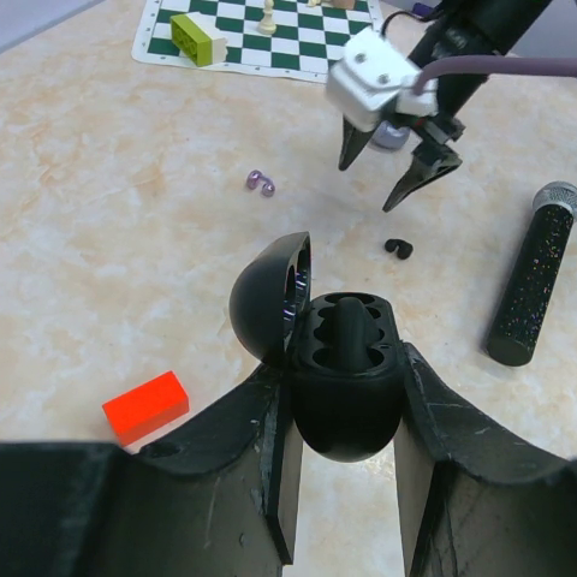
Measured side to side, is the small red block at column 152, row 405 larger than 50 mm?

No.

hey which is further back, the yellow-green block at column 197, row 39 or the small red block at column 152, row 405
Use a full sentence.

Measured from the camera, the farther of the yellow-green block at column 197, row 39 and the small red block at column 152, row 405 is the yellow-green block.

